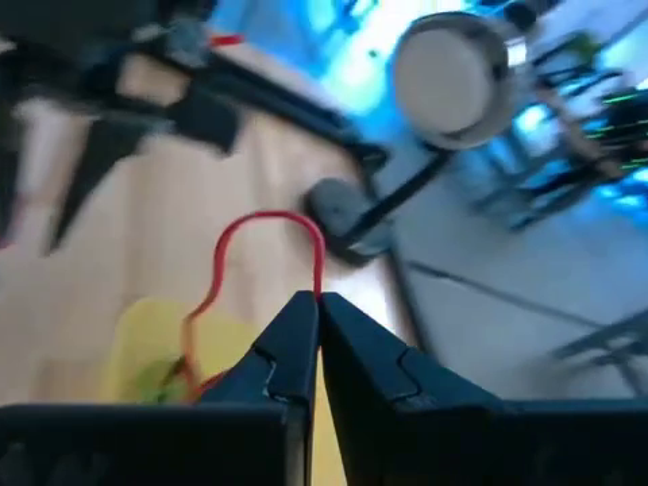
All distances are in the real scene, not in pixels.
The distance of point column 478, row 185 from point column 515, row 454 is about one hundred fifty-one inches.
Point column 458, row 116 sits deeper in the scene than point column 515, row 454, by fifteen inches.
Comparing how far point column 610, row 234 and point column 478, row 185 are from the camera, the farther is point column 610, row 234.
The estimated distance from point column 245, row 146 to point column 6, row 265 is thirteen inches.
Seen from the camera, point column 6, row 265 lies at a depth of twelve inches.
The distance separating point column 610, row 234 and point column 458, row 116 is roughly two hundred three inches.
